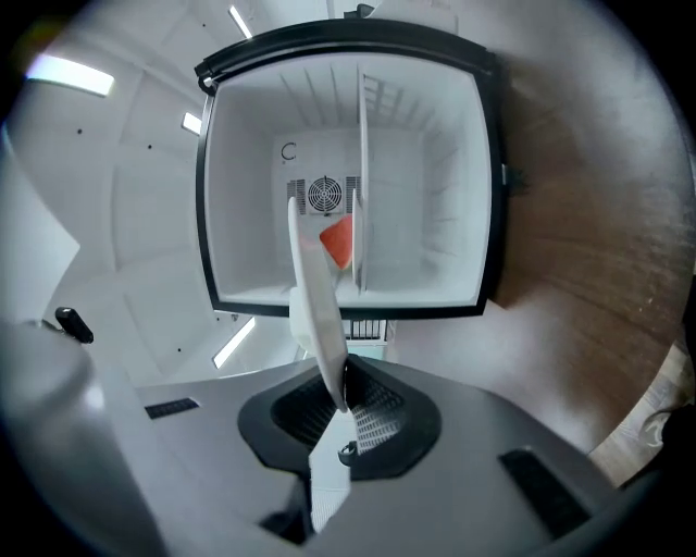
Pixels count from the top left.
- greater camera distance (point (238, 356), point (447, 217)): Point (238, 356)
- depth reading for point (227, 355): 81.5 inches
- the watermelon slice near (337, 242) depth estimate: 10.3 inches
